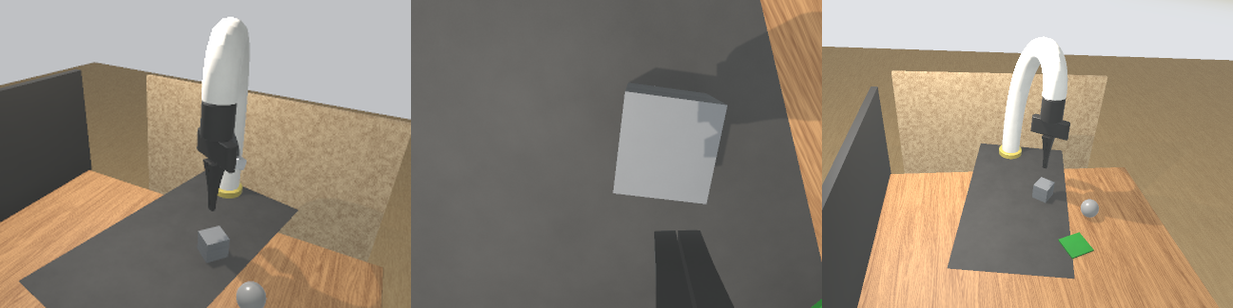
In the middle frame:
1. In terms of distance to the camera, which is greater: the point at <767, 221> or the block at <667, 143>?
point at <767, 221>
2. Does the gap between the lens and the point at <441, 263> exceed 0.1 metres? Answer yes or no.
Yes
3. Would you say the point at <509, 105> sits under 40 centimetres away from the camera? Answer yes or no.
Yes
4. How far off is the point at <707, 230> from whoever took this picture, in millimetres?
235
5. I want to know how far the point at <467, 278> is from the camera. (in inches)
10.2
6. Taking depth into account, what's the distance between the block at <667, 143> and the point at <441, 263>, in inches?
8.1
